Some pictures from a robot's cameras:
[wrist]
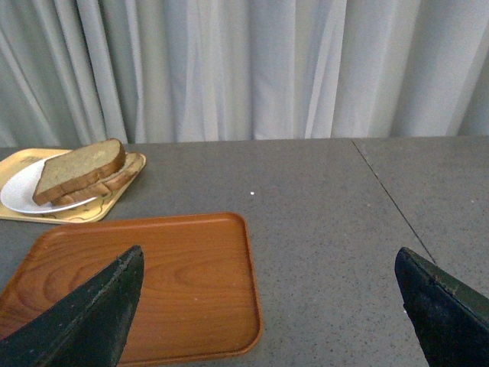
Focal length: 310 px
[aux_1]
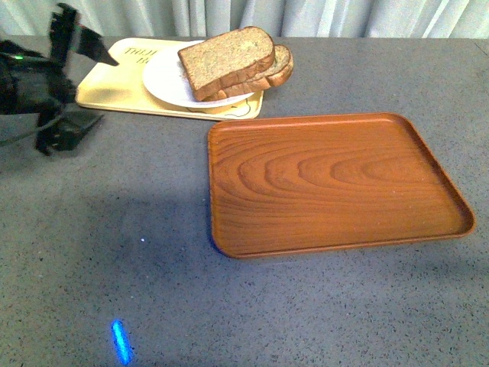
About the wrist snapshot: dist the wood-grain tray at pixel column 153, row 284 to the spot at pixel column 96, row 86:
47.7 cm
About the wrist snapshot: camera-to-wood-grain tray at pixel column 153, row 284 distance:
37.5 cm
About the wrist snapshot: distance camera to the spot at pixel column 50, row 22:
56.3 cm
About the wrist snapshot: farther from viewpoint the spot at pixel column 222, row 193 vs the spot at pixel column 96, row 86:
the spot at pixel column 96, row 86
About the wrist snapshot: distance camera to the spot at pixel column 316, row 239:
44.0 cm
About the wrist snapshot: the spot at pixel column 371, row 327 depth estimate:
32.8 cm
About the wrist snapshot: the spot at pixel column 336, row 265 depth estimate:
40.1 cm
